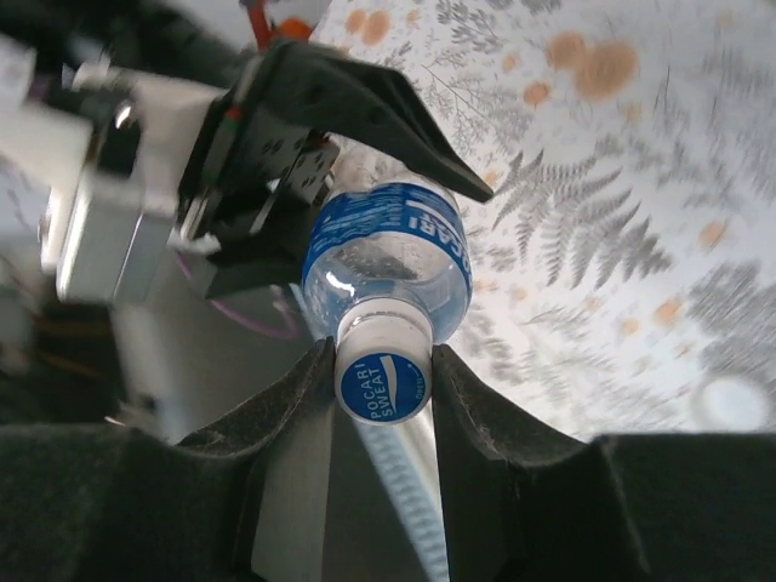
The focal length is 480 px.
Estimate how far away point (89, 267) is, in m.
0.13
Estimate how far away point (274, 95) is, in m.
0.16
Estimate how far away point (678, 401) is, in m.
0.32
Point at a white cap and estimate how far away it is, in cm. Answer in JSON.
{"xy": [383, 334], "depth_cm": 13.6}
